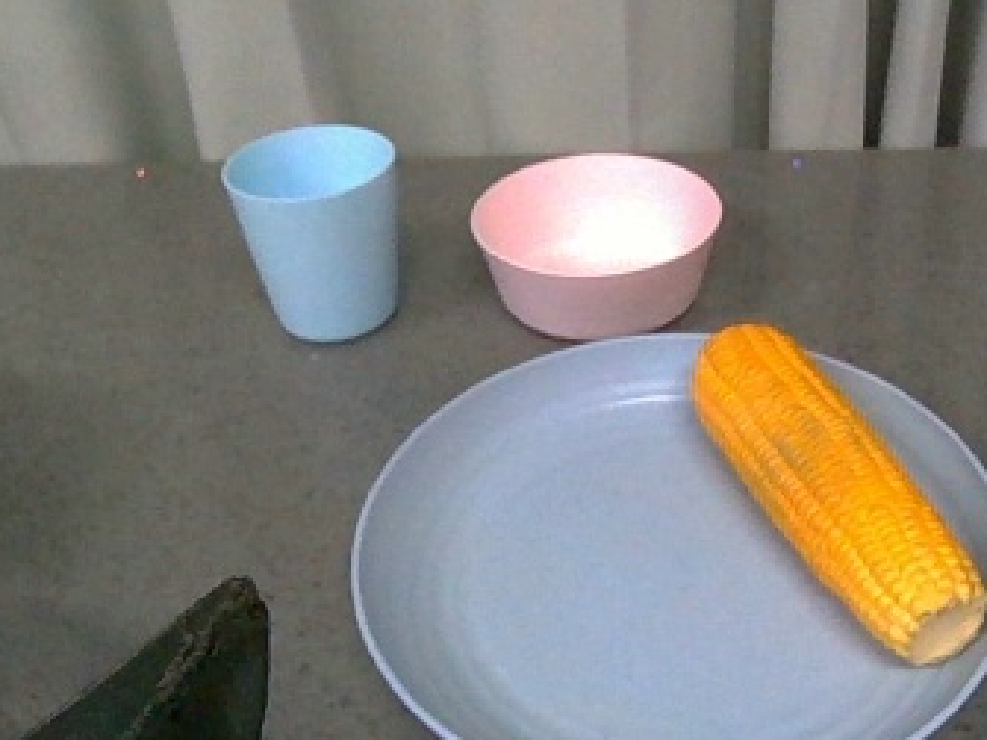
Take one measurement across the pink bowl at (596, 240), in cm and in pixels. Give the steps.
Actual span ~ 10.9 cm
Endpoints: (488, 259), (716, 231)
Span in the image = sqrt((716 - 488)**2 + (259 - 231)**2) = 230 px
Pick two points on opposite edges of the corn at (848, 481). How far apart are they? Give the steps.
Actual span ~ 4.7 cm
Endpoints: (783, 534), (889, 450)
Span in the image = sqrt((889 - 783)**2 + (534 - 450)**2) = 135 px
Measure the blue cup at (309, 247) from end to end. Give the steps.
Actual span ~ 10.3 cm
Endpoints: (309, 128), (309, 340)
Span in the image = 340 - 128 = 212 px
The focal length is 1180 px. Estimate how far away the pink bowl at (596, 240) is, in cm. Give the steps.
Depth = focal length * actual span / span in the image = 1180 * 10.9 / 230 = 55.9 cm
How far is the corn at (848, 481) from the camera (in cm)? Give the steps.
Depth = focal length * actual span / span in the image = 1180 * 4.7 / 135 = 41.1 cm
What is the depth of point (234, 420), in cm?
50.8
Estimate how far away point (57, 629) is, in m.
0.408
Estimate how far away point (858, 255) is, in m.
0.622
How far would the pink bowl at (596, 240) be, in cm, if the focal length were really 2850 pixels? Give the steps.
Depth = focal length * actual span / span in the image = 2850 * 10.9 / 230 = 135.1 cm
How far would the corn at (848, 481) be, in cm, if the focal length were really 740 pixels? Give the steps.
Depth = focal length * actual span / span in the image = 740 * 4.7 / 135 = 25.8 cm
